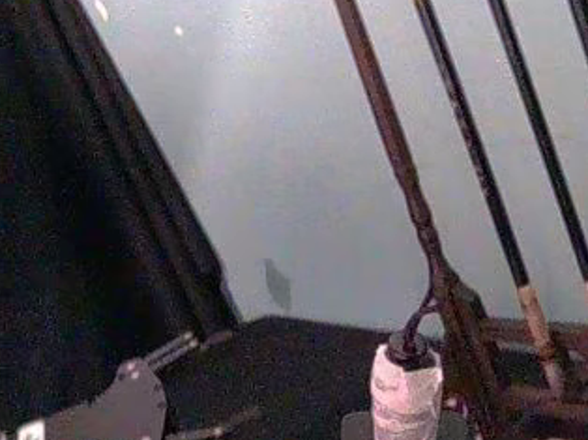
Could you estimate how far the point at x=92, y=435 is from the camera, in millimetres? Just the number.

450

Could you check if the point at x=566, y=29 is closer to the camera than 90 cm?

yes

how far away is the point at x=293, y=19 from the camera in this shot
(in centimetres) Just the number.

66.2

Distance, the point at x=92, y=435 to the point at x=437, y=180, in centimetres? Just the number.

31.8

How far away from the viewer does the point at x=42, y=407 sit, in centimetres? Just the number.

98.5

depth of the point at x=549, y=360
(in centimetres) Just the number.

37.8

